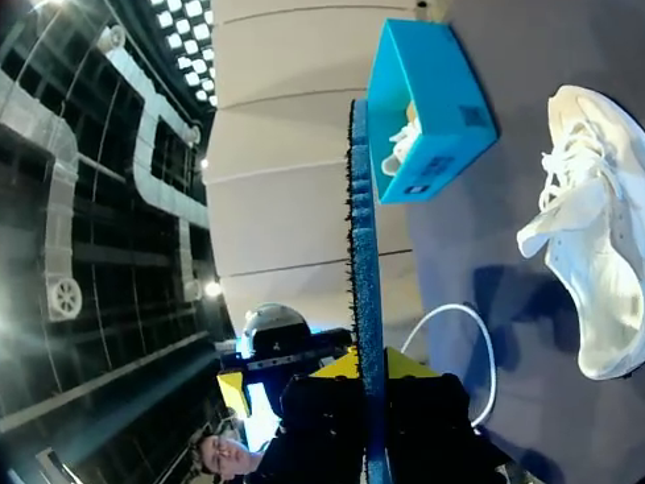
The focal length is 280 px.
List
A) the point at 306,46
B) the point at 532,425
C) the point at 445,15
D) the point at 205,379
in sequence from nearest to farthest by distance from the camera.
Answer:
the point at 532,425
the point at 445,15
the point at 306,46
the point at 205,379

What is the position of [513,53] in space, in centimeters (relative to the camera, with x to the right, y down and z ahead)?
(26.4, -28.8, 26.7)

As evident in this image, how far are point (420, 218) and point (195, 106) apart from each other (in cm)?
627.1

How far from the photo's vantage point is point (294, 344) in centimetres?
27.6

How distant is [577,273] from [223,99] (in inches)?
100.04

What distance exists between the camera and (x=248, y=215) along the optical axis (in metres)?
1.925

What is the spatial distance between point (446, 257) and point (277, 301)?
1547 millimetres

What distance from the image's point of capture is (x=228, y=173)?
186.4cm

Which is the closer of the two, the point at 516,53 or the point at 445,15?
the point at 516,53

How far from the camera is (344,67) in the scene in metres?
2.005

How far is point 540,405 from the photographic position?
293 mm

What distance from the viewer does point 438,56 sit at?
1.286 feet

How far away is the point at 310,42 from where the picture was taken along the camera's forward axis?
1.897m

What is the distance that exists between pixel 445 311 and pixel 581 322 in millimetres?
561

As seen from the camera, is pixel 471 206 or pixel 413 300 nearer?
pixel 471 206

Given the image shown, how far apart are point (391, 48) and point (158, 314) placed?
19.122 feet

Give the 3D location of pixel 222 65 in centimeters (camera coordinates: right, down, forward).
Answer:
(-94.0, -149.1, 193.9)

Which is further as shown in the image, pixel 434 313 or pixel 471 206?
pixel 434 313

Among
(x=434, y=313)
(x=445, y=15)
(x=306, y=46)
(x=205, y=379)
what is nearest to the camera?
(x=445, y=15)

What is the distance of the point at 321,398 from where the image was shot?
0.071m

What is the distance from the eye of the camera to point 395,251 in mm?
1936

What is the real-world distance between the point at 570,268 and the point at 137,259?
5.590 m

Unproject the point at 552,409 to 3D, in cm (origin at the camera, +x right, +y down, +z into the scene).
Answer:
(34.1, 26.9, 26.1)
